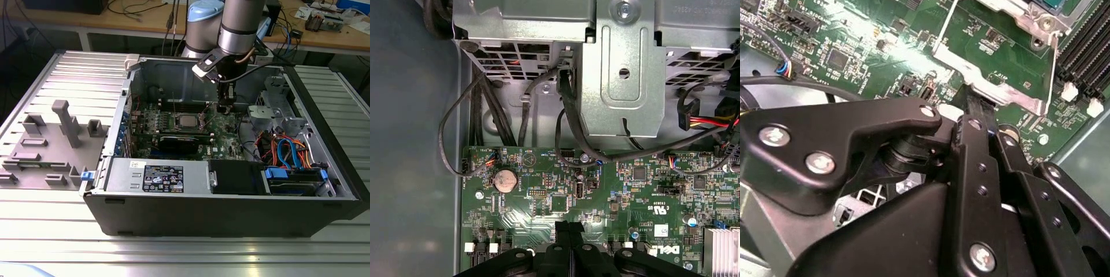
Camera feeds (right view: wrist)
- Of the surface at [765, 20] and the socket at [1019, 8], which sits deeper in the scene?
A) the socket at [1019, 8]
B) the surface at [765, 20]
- B
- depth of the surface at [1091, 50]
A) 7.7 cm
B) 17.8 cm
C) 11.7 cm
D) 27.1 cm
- B
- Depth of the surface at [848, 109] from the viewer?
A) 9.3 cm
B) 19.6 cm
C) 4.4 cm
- A
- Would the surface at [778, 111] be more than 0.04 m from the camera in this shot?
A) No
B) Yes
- B
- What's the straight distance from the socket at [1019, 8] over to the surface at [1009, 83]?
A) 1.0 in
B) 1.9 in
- B
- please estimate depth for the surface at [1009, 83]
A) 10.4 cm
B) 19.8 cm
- B
